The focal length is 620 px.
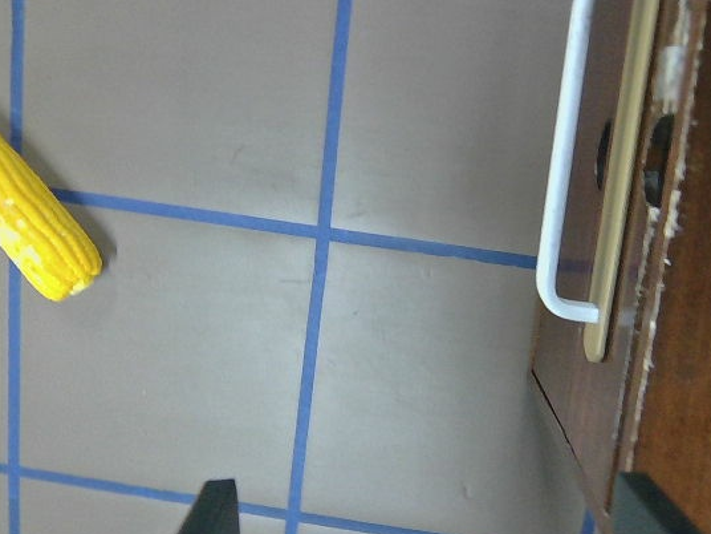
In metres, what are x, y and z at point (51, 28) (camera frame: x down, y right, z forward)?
(-0.176, -0.225, 0.461)

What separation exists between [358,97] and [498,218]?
135 millimetres

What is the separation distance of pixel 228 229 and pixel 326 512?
0.248 meters

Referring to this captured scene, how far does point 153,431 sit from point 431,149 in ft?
1.056

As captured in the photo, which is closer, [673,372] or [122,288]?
[673,372]

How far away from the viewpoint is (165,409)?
1.675 ft

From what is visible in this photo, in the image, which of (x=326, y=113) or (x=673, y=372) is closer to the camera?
(x=673, y=372)

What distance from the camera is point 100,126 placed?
47.1cm

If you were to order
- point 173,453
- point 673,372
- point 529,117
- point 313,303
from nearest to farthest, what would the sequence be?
point 673,372 < point 529,117 < point 313,303 < point 173,453

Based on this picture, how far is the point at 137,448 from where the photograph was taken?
52.0 cm

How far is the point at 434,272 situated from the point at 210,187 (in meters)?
0.182

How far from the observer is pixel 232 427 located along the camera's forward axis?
19.98 inches

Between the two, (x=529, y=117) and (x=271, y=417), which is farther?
(x=271, y=417)

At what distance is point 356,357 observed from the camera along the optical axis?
0.486 m

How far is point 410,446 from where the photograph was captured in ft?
1.628

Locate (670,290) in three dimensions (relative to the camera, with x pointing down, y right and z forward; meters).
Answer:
(0.009, 0.127, 0.245)

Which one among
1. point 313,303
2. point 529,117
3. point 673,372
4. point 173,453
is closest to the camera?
point 673,372

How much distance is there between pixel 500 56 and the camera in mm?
433

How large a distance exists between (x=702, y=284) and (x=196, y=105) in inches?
14.16

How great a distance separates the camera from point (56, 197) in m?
0.485

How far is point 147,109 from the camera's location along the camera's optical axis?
465 millimetres

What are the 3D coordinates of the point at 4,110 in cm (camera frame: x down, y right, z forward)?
(-11.9, -26.8, 47.7)

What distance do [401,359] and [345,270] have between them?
8.3 centimetres
